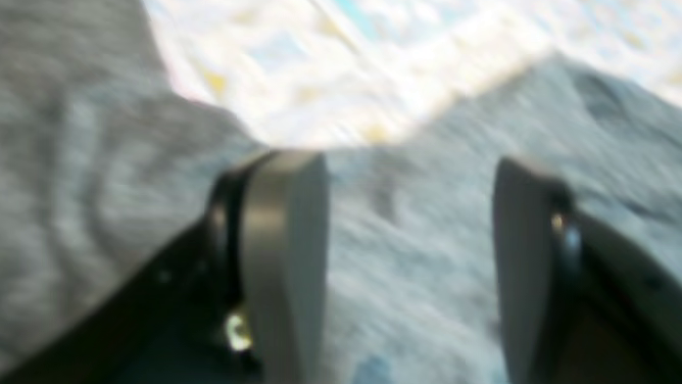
[request] Which one is farther, camera-wise: pixel 491,42 or pixel 644,379? Tell me briefly.
[reply] Pixel 491,42 is the more distant one.
[request] How far is pixel 564,170 from me, looking through this camera (centimeters)? Tell me briefly.
[reply] Maybe 26.6 centimetres.
[request] Tell me whether pixel 408,274 is closer to the camera than pixel 22,69.
[reply] Yep
[request] Tell me how far into the scene pixel 586,51 sits, measured from the camera. [centimeters] Tell me briefly.
[reply] 31.3 centimetres from the camera.
